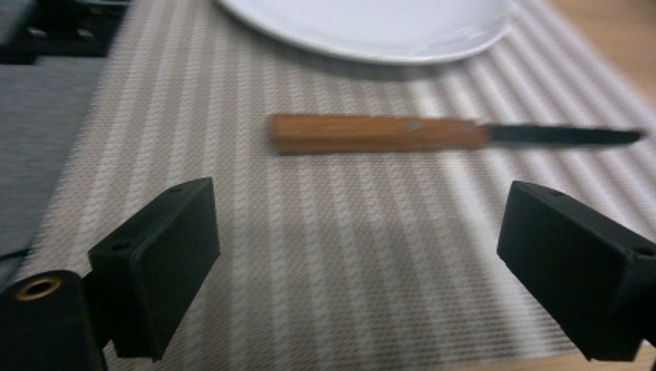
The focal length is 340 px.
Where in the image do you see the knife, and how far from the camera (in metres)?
(379, 135), 0.145 metres

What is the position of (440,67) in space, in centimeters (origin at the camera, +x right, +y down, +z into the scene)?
(6.6, -7.0, 19.8)

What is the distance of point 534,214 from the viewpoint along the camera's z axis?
83 mm

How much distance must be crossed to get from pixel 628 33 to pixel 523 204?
280 mm

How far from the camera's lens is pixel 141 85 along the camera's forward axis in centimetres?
15.7

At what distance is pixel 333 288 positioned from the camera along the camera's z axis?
112 mm

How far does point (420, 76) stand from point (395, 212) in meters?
0.095

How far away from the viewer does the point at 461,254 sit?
0.413ft

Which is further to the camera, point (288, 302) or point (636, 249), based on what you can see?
point (288, 302)

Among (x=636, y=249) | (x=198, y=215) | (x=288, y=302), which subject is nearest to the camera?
(x=636, y=249)

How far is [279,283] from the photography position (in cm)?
11.1

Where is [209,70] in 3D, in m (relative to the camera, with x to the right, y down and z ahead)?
(-0.060, -0.059, 0.170)

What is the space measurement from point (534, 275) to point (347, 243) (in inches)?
2.34

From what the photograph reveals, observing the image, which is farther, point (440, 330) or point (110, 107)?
point (110, 107)

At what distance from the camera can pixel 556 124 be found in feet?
0.590

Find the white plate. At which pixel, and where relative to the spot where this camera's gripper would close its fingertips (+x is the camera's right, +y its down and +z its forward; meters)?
(372, 25), offset (0.018, -0.109, 0.098)

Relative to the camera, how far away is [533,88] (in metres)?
0.197

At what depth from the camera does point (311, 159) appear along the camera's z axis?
0.143 meters

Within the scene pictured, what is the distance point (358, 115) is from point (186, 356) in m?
0.121
